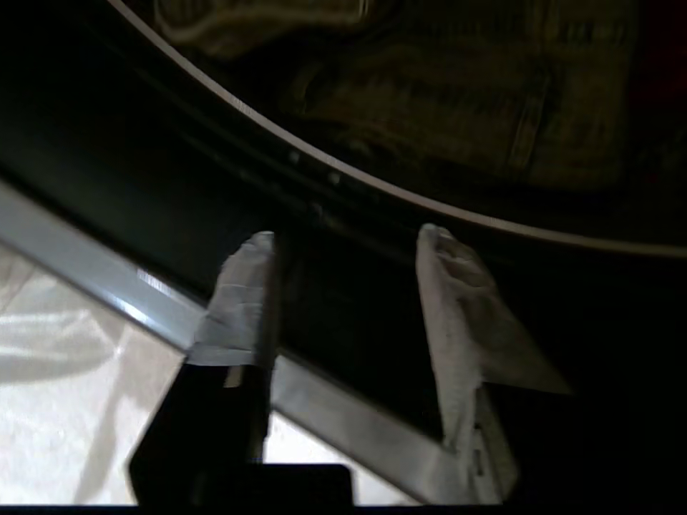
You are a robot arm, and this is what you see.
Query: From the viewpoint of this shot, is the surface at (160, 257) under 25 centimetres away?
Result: Yes
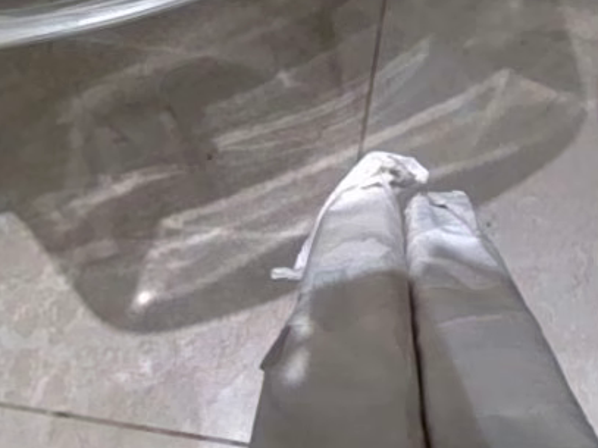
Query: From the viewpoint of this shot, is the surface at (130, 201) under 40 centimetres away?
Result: No
